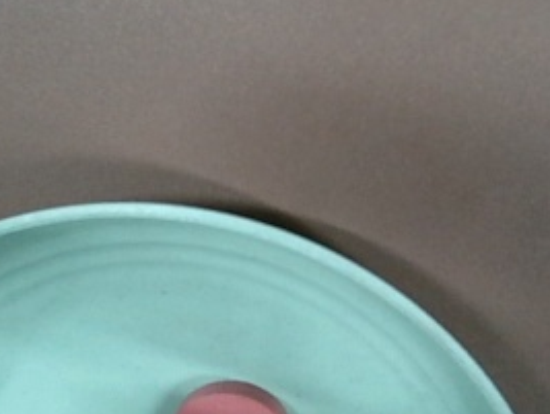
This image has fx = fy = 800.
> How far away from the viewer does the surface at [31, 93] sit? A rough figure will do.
20 centimeters
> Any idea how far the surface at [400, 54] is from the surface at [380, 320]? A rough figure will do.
6 centimeters
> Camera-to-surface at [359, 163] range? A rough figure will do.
19 centimeters
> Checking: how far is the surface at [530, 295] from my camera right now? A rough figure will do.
20 centimeters
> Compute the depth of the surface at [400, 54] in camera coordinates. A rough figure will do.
19 centimeters
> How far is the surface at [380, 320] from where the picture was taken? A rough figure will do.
19 centimeters
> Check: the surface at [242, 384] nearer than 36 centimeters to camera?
yes
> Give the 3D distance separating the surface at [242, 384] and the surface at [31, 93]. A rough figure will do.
9 centimeters
